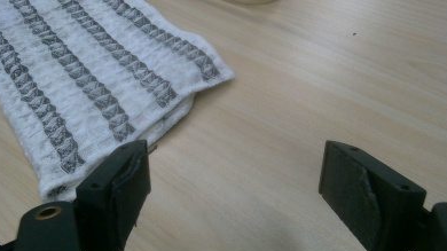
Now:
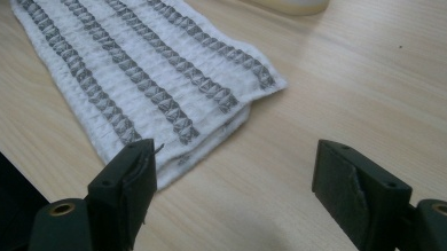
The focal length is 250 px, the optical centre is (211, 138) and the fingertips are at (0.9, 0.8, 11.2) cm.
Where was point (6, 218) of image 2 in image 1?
out of view
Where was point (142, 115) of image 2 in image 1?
[77, 112]
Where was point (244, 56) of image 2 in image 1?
[190, 47]
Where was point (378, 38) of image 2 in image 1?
[333, 25]
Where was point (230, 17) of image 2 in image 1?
[181, 7]
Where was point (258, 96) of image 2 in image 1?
[199, 88]
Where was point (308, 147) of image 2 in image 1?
[252, 139]
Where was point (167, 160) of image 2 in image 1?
[99, 158]
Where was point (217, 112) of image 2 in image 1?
[154, 107]
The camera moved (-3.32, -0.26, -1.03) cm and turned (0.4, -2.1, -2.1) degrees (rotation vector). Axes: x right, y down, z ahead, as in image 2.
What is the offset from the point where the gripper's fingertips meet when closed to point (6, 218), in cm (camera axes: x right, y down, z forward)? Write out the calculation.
In image 1: out of view, so can't triangulate
Depth by eye ~ 15.2 cm
Right of the camera = (x - centre x) * depth / focal length = (6 - 211) * 15.2 / 250 = -12.5 cm
Down from the camera = (y - centre y) * depth / focal length = (218 - 138) * 15.2 / 250 = 4.9 cm
Offset = (right, down, depth) - fingertips = (-12.5, 4.9, 15.2) - (0.9, 0.8, 11.2) = (-13.4, 4.1, 4.0) cm
Between the fingers? no
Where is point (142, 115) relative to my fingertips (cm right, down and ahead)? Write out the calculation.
In image 1: (77, 112)
Lens distortion: small
Without the rotation = (77, 112) rotated by (-0.4, 2.1, 2.1) degrees = (90, 110)
Disparity in x = 90 - 142 = -52 px
Pixels from centre = 90 - 211 = -121 px
Depth = (focal length * move right - pixels from centre * move ahead) / disparity = (250 * (-3.32) - (-121) * (-1.03)) / (-52) = (-830 - 124.63) / (-52) = -954.63 / (-52) = 18.4 cm
Right of the camera = (x - centre x) * depth / focal length = (142 - 211) * 18.4 / 250 = -5.1 cm
Down from the camera = (y - centre y) * depth / focal length = (115 - 138) * 18.4 / 250 = -1.7 cm
Offset = (right, down, depth) - fingertips = (-5.1, -1.7, 18.4) - (0.9, 0.8, 11.2) = (-6.0, -2.5, 7.2) cm
Between the fingers? no
